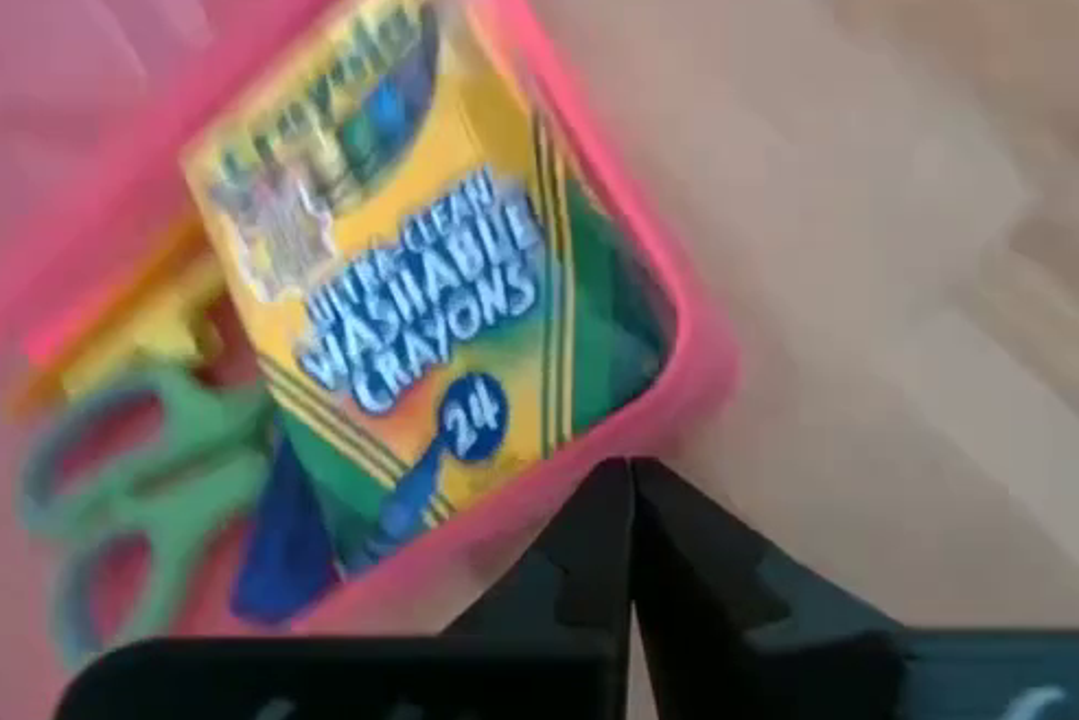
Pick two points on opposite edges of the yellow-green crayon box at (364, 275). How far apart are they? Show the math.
Actual span ~ 7.5 cm
Endpoints: (255, 345), (562, 151)
Span in the image = sqrt((562 - 255)**2 + (345 - 151)**2) = 363 px
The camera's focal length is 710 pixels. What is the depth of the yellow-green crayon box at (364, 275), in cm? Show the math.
Distance = focal length * actual span / span in the image = 710 * 7.5 / 363 = 14.7 cm
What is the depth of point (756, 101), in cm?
13.6
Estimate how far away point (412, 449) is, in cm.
13.5
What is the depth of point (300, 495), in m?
0.162
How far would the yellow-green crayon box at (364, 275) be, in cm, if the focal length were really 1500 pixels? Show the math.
Distance = focal length * actual span / span in the image = 1500 * 7.5 / 363 = 31.0 cm
